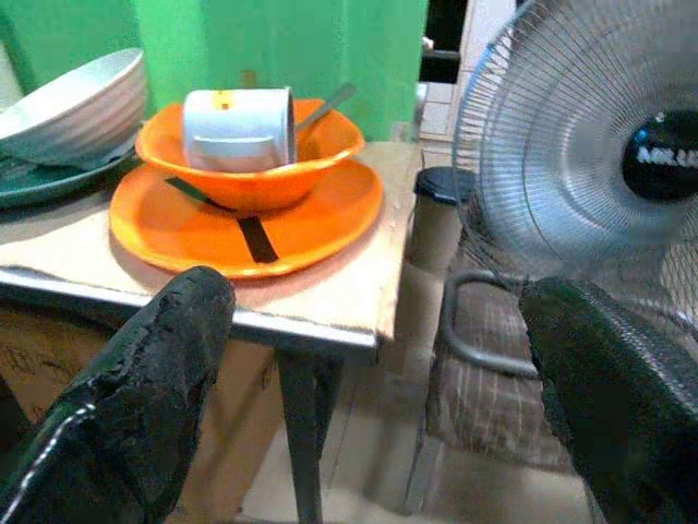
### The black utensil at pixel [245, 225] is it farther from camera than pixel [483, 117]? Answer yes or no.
No.

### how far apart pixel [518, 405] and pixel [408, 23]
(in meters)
0.454

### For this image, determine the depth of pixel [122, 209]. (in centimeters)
33.3

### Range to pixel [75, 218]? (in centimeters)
34.8

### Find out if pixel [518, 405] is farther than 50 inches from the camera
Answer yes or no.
No.

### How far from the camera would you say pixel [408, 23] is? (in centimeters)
43.5

